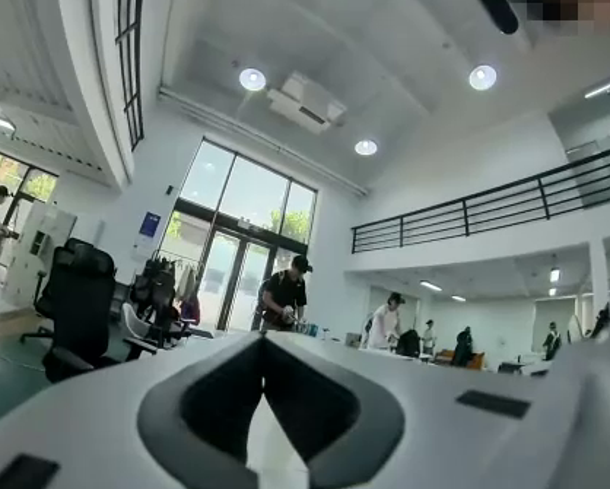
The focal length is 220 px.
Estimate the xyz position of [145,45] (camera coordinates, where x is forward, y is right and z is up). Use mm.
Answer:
(1985, -2290, 3048)

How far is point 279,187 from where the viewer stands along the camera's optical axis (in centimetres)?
551.4

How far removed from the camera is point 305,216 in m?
5.853

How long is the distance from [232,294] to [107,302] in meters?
3.477

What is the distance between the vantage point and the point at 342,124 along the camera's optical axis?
5283 mm

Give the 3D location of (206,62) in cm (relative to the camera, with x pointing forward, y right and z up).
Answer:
(352.2, -198.1, 400.2)

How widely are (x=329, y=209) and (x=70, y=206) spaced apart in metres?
5.931

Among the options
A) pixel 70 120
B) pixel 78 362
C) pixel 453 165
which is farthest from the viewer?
pixel 453 165

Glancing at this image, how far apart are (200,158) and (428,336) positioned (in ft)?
24.960

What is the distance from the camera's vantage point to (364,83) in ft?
13.632

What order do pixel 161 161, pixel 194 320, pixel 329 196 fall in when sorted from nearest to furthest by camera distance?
pixel 194 320 < pixel 161 161 < pixel 329 196

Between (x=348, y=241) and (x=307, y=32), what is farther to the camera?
(x=348, y=241)

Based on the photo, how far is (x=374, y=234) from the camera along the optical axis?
567.5 cm

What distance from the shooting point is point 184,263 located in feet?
12.588

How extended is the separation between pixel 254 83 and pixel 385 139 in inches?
150.10

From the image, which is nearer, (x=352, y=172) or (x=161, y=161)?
(x=161, y=161)

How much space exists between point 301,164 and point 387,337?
14.602 ft

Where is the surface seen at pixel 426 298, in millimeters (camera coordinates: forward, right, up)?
(6414, 3668, -1632)

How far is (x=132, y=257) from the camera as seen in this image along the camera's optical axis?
315.5cm

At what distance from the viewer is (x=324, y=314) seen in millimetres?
5372

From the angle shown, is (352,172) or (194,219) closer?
(194,219)

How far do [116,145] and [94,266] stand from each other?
2232 millimetres

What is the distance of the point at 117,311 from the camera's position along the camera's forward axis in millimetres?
2853
